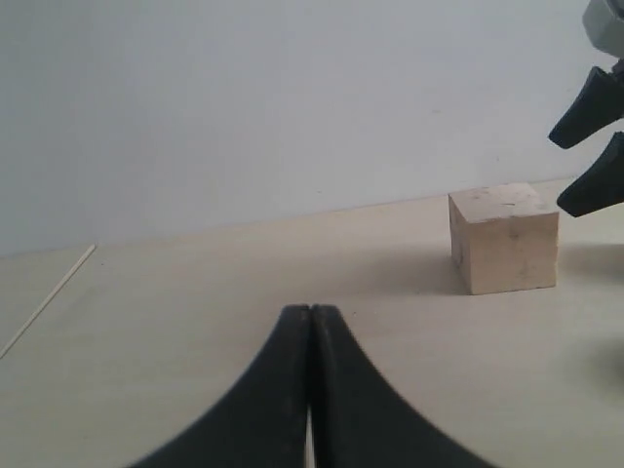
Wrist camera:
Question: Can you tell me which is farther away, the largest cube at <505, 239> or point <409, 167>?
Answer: point <409, 167>

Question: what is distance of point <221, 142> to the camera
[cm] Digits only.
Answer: 66.2

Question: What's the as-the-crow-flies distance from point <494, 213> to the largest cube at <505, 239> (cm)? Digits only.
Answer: 2.5

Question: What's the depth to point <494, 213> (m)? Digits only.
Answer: 0.431

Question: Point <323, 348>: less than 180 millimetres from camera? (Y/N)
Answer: Y

